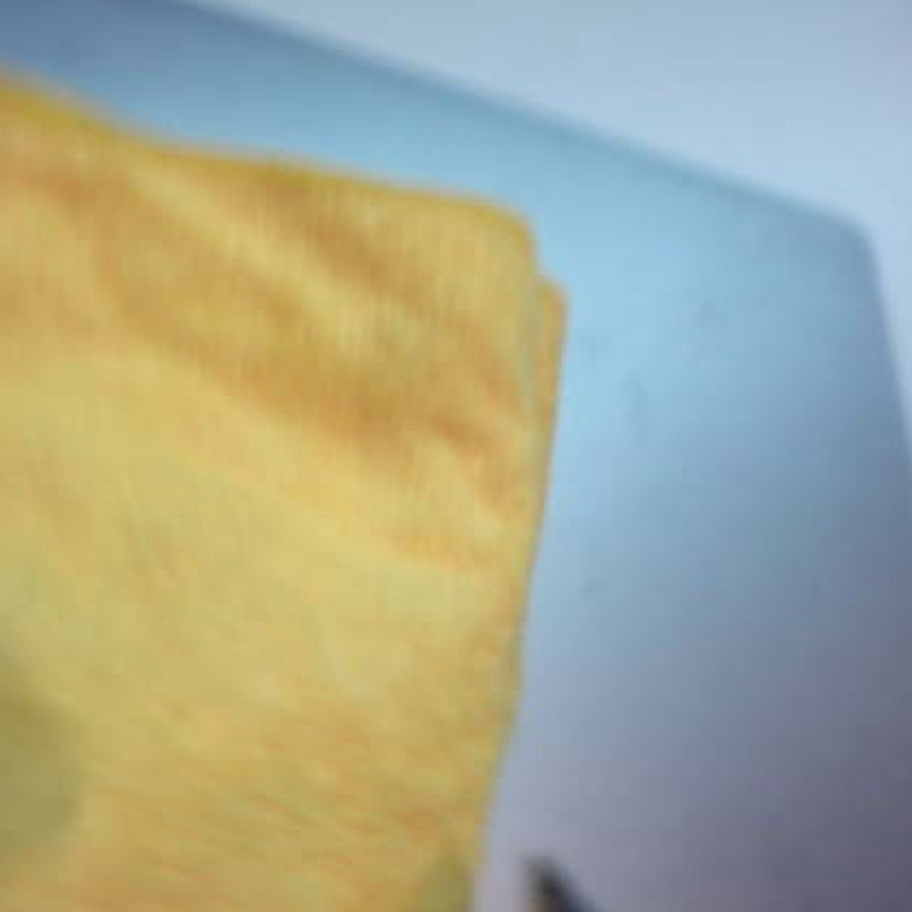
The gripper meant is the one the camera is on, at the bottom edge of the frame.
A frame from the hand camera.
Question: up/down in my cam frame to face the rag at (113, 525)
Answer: up

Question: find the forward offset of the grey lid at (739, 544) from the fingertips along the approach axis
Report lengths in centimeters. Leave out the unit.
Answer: 10.3

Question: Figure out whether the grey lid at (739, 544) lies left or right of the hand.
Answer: right

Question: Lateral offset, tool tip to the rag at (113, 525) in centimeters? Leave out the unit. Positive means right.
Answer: -2.7

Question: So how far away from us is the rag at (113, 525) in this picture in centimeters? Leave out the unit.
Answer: 12.8

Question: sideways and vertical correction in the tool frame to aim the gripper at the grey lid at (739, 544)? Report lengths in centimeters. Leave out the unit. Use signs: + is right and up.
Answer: 7.8, -2.3

